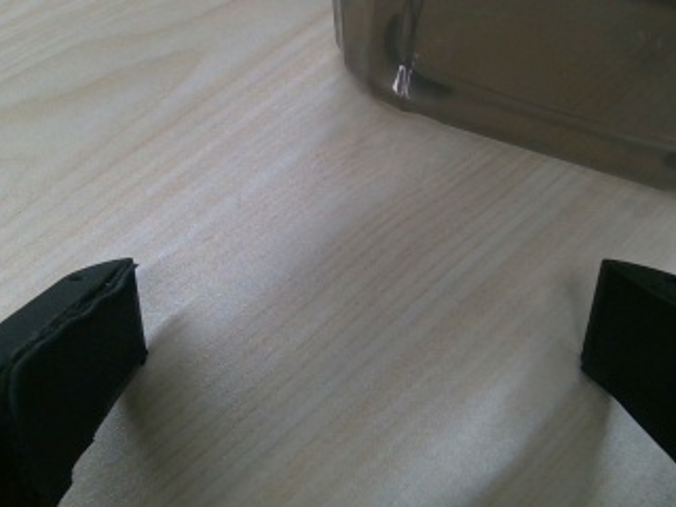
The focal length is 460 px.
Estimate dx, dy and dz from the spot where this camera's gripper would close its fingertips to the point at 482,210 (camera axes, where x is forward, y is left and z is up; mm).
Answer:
(4, -31, 19)

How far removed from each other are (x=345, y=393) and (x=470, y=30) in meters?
0.12

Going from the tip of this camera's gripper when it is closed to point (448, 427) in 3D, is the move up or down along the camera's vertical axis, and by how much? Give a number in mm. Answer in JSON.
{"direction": "down", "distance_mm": 29}

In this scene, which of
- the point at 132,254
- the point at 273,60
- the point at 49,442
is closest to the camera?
the point at 49,442

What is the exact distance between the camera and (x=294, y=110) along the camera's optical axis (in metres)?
0.13

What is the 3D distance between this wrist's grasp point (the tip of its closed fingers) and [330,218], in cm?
1.8

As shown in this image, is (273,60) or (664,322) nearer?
(664,322)

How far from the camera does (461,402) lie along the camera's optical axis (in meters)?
0.10

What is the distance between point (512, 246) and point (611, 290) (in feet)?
0.11

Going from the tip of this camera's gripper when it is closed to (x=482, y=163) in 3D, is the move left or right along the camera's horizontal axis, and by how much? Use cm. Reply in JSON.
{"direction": "right", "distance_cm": 3.3}

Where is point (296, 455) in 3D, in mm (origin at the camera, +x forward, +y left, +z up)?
(92, 8, -41)

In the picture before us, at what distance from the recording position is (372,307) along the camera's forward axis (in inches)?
4.18

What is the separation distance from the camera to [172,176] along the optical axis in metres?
0.12

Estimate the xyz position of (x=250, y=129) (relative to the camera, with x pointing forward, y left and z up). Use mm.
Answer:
(127, 25, 34)

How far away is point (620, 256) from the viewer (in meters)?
0.11

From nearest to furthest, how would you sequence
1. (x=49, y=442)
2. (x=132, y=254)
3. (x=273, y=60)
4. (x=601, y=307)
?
(x=49, y=442) < (x=601, y=307) < (x=132, y=254) < (x=273, y=60)

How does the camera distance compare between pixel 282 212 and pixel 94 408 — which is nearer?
pixel 94 408

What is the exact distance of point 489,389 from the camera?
9.9 cm

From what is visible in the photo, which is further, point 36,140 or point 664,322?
point 36,140

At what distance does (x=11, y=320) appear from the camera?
65 mm

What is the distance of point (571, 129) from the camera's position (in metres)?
0.13

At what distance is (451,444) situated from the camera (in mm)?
94

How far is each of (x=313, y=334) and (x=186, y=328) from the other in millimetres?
29

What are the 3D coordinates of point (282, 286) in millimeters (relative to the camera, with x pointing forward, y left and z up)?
(108, 13, -8)

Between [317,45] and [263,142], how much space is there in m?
0.04

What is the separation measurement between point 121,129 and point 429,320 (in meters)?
0.10
